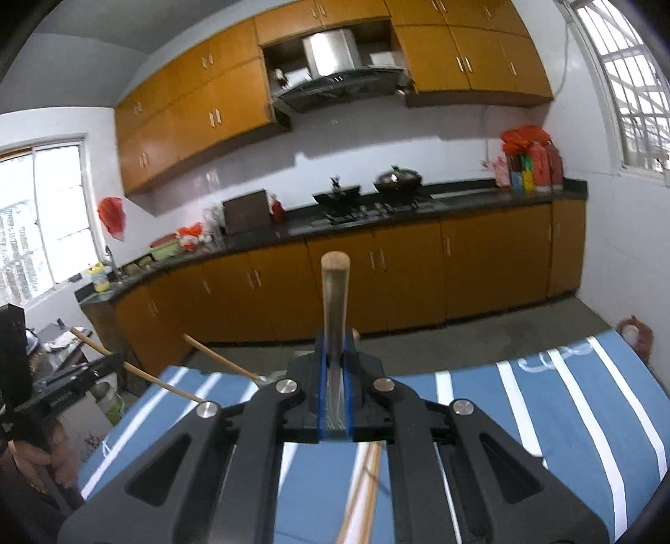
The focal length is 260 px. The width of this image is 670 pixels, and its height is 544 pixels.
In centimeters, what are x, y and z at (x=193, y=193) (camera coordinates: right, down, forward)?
(-128.9, -73.4, 203.3)

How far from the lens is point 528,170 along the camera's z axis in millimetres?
1384

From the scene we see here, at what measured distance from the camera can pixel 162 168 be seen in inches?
63.23

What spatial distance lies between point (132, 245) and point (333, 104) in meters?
2.14

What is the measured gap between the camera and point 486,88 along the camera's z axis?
111.4 centimetres

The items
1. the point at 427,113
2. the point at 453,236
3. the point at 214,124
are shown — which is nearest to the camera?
the point at 453,236

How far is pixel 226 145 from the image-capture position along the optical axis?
5.266 feet

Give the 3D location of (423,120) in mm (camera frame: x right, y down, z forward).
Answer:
(665, -1131, 1586)

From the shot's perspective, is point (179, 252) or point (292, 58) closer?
point (292, 58)

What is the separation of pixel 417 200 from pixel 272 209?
1.09 m

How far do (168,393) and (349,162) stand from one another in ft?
5.85

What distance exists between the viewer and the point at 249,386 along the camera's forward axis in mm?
523

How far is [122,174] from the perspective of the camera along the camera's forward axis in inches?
65.38

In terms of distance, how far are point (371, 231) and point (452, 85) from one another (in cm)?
110.6

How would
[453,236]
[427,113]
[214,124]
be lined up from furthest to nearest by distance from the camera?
[427,113]
[214,124]
[453,236]

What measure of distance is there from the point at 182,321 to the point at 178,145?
1.38 m

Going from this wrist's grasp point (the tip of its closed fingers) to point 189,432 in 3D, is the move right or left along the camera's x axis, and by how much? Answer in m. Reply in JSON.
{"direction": "left", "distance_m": 0.041}

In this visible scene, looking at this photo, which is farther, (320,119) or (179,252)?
(179,252)

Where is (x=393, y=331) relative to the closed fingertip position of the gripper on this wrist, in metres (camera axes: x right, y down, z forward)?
(0.396, 0.353, 1.518)

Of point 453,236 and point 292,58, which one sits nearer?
point 453,236

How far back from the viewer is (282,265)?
1.52 meters

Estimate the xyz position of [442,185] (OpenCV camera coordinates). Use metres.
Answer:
(0.814, -0.657, 1.725)

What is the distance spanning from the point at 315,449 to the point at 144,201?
8.936ft

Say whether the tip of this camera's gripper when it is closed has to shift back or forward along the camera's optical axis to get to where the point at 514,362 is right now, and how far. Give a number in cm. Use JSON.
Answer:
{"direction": "forward", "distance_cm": 27.8}

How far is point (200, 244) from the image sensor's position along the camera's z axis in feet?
6.57

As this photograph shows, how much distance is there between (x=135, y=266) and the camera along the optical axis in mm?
1824

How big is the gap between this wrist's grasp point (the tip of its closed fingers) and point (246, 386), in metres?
0.49
